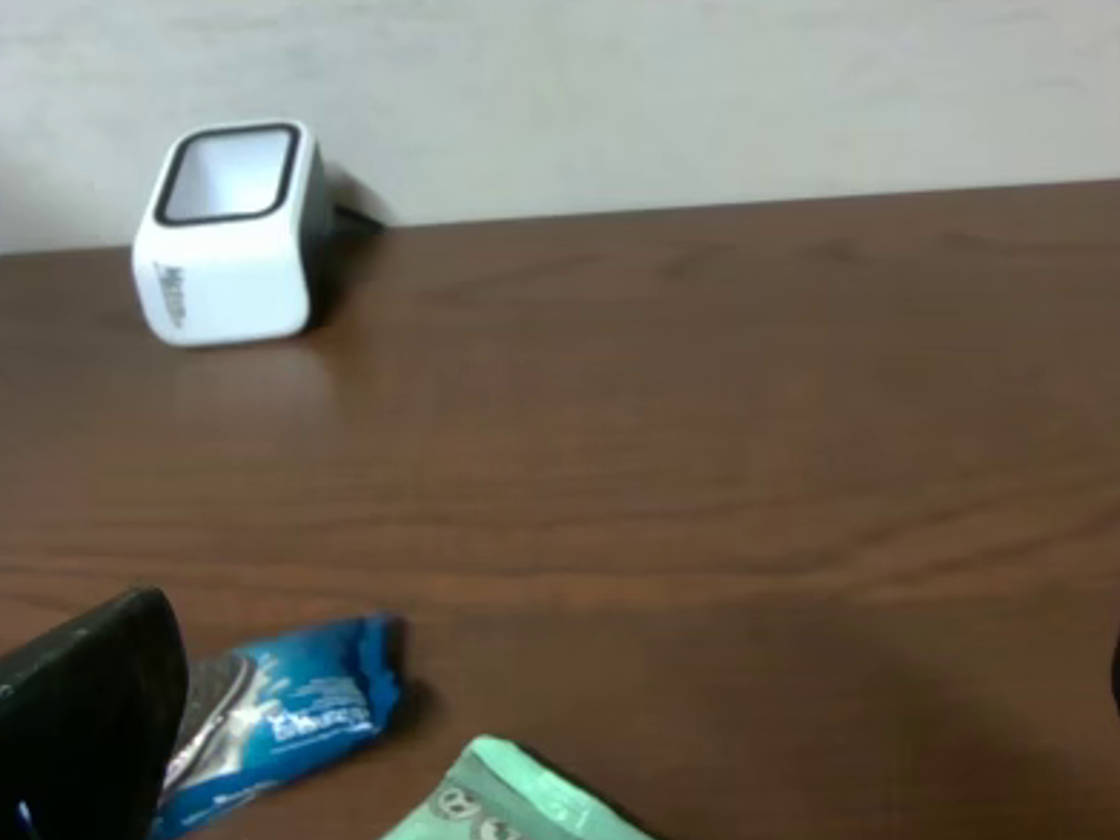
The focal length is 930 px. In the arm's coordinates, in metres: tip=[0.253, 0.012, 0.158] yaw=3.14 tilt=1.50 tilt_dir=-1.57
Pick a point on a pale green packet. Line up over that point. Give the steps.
Pale green packet: pixel (508, 809)
Spot straight below the gripper: below the image
Offset right in the image ≈ -0.049 m
Offset up in the image ≈ 0.088 m
Image right, in the arm's axes = (cos(yaw), sin(yaw)) = (cos(3.14), sin(3.14)) = (-1.000, 0.002)
Image up, in the arm's axes = (-sin(yaw), cos(yaw)) = (-0.002, -1.000)
Move = offset right · image right + offset up · image up = -0.049 · (-1.000, 0.002) + 0.088 · (-0.002, -1.000) = (0.049, -0.088) m
Goal = tip + move = (0.253, 0.012) + (0.049, -0.088) = (0.302, -0.076) m
Length of the move = √(0.049² + (-0.088)²) = 0.101 m
Already lined up (within 0.02 m)? 0.101 ≥ 0.02, so no
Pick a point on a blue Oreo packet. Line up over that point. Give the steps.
Blue Oreo packet: pixel (290, 698)
Spot straight below the gripper: below the image
Offset right in the image ≈ -0.113 m
Offset up in the image ≈ 0.117 m
Image right, in the arm's axes = (cos(yaw), sin(yaw)) = (cos(3.14), sin(3.14)) = (-1.000, 0.002)
Image up, in the arm's axes = (-sin(yaw), cos(yaw)) = (-0.002, -1.000)
Move = offset right · image right + offset up · image up = -0.113 · (-1.000, 0.002) + 0.117 · (-0.002, -1.000) = (0.113, -0.117) m
Goal = tip + move = (0.253, 0.012) + (0.113, -0.117) = (0.366, -0.105) m
Length of the move = √(0.113² + (-0.117)²) = 0.163 m
Already lined up (within 0.02 m)? 0.163 ≥ 0.02, so no
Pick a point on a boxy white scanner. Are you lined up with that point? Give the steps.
Boxy white scanner: pixel (233, 236)
Spot straight below the gripper: below the image
Offset right in the image ≈ -0.221 m
Offset up in the image ≈ 0.380 m
Image right, in the arm's axes = (cos(yaw), sin(yaw)) = (cos(3.14), sin(3.14)) = (-1.000, 0.002)
Image up, in the arm's axes = (-sin(yaw), cos(yaw)) = (-0.002, -1.000)
Move = offset right · image right + offset up · image up = -0.221 · (-1.000, 0.002) + 0.380 · (-0.002, -1.000) = (0.220, -0.380) m
Goal = tip + move = (0.253, 0.012) + (0.220, -0.380) = (0.473, -0.368) m
Length of the move = √(0.220² + (-0.380)²) = 0.439 m
Lined up (within 0.02 m)? 0.439 ≥ 0.02, so no
